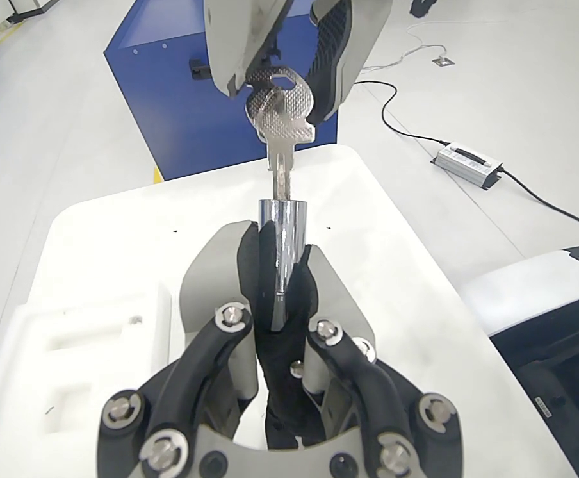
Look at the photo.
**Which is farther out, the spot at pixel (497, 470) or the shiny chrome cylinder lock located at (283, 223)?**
The spot at pixel (497, 470).

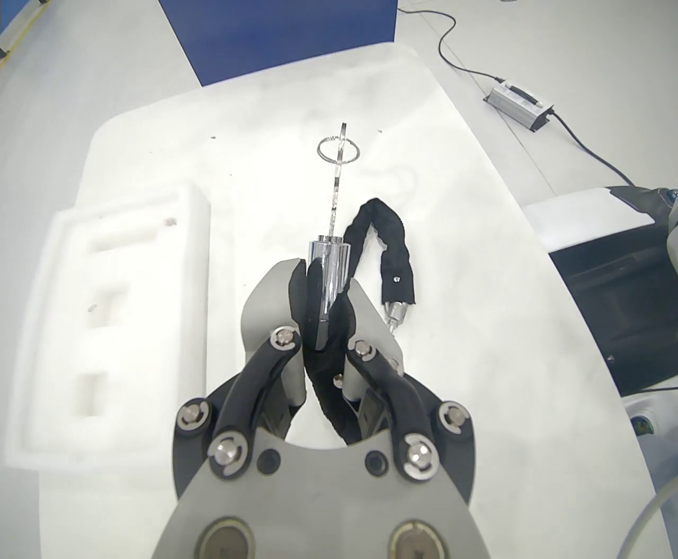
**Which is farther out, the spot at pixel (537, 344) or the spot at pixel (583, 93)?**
The spot at pixel (583, 93).

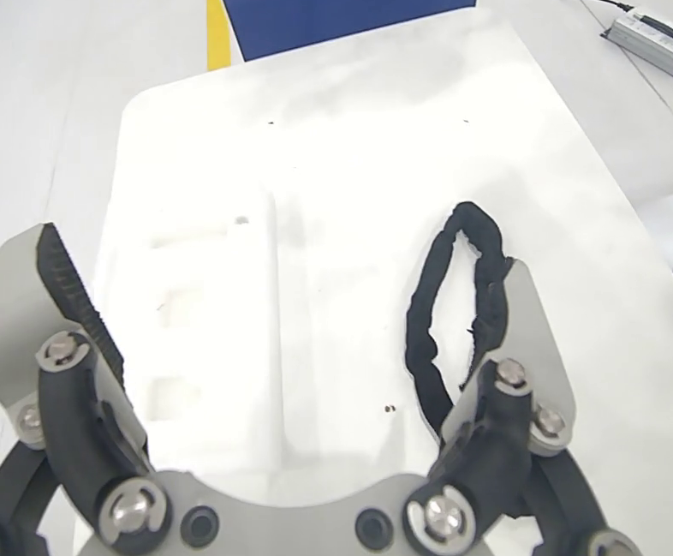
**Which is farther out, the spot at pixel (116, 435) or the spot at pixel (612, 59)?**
The spot at pixel (612, 59).

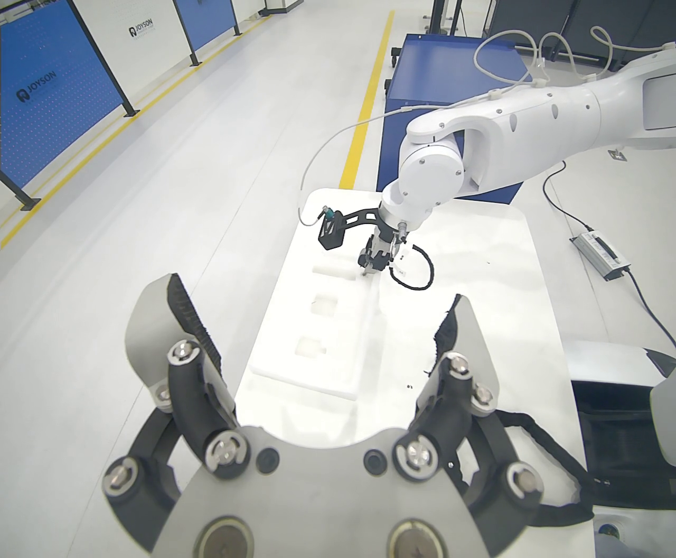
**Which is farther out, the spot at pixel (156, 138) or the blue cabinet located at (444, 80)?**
The spot at pixel (156, 138).

